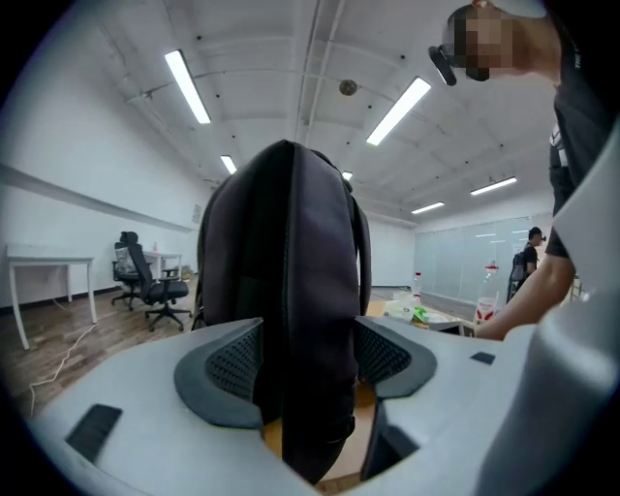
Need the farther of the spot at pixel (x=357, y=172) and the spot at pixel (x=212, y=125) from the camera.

The spot at pixel (x=357, y=172).

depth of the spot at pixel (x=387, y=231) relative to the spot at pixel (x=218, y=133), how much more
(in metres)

3.03 metres.

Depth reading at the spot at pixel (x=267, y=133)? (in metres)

2.60 metres.

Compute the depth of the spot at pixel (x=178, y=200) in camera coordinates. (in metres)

2.93 metres.

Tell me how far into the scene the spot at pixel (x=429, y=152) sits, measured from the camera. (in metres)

2.62 metres.

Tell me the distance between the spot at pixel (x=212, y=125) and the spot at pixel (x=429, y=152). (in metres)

4.92 metres.

